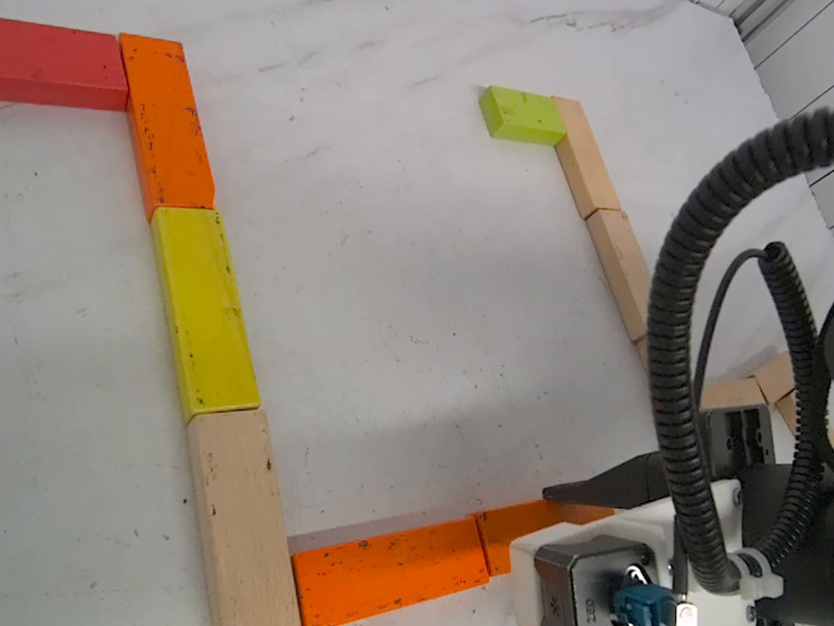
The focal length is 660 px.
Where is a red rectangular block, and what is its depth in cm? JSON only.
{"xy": [26, 63], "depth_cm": 27.0}
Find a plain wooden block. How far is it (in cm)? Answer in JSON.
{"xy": [228, 438], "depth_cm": 26.0}
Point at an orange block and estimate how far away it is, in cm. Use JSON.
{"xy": [163, 108], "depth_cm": 29.7}
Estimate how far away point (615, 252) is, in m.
0.446
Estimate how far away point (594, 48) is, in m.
0.567
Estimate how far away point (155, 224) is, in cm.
28.0
